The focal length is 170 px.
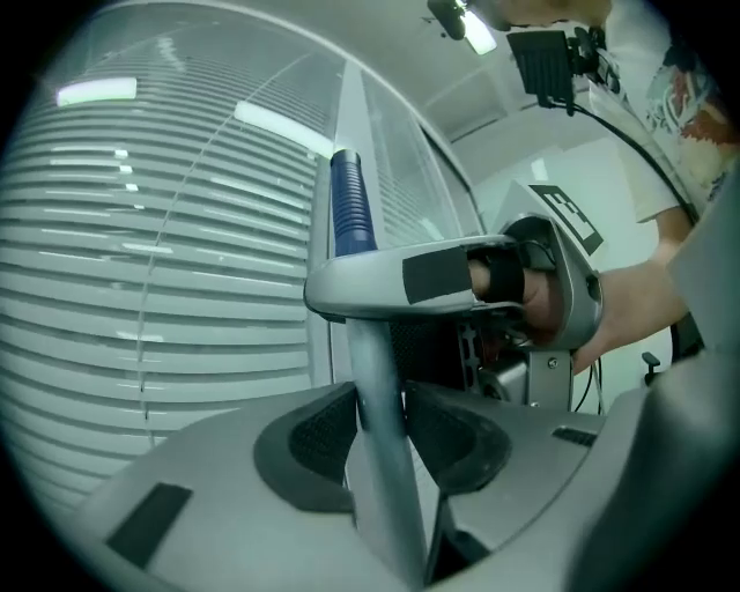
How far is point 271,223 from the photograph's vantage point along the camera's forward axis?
153 millimetres

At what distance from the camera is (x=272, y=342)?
0.439 ft

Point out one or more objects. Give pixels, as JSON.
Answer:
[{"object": "pole", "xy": [368, 370]}]

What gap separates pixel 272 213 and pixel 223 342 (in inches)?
5.19

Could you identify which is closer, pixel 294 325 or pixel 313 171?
pixel 294 325

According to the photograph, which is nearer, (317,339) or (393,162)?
(317,339)

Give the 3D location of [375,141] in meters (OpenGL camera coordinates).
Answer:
(0.000, 0.385, -0.353)

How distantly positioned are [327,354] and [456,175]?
5.778 feet

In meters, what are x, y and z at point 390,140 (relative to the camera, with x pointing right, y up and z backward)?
(0.045, 0.467, -0.423)

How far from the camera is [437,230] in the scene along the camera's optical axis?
1.487ft

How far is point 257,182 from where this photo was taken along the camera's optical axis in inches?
5.83

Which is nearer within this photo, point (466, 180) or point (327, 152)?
point (327, 152)

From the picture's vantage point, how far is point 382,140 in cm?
38.3

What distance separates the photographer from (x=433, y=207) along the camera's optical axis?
0.483 meters

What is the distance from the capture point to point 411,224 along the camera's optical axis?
350mm

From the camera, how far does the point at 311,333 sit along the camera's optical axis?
0.524ft

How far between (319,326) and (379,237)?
0.159 metres

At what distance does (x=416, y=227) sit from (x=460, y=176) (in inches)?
57.97
